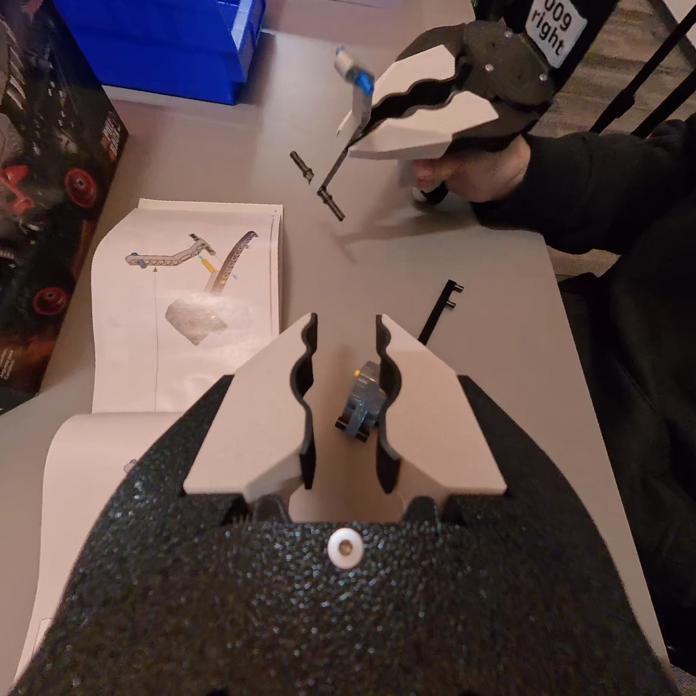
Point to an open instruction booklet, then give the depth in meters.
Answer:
(181, 301), 0.212 meters

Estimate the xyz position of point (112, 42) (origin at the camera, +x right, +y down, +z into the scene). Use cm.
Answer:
(-21.9, -28.4, 27.1)

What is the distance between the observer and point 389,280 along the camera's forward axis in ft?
0.89

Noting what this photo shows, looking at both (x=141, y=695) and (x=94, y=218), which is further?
(x=94, y=218)

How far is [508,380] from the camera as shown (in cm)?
25.2

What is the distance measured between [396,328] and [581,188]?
11.64 inches

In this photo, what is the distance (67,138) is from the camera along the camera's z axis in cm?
21.9

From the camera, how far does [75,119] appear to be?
225 millimetres

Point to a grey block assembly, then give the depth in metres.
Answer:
(362, 399), 0.186 metres

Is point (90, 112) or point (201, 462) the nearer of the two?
point (201, 462)

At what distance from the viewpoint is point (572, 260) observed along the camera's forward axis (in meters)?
1.12

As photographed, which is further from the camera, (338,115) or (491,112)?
(338,115)

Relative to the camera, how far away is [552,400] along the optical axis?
0.824ft

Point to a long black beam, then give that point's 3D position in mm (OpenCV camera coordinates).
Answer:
(438, 312), at (79, -31, 255)

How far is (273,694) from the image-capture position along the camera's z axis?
0.120 feet

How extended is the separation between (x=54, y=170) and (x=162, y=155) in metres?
0.10

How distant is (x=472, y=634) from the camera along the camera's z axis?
4.1 cm

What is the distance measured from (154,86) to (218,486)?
0.43 m

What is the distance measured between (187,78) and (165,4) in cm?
5.6

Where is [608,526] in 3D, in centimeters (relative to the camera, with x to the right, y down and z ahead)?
(19.8, 13.5, 22.2)
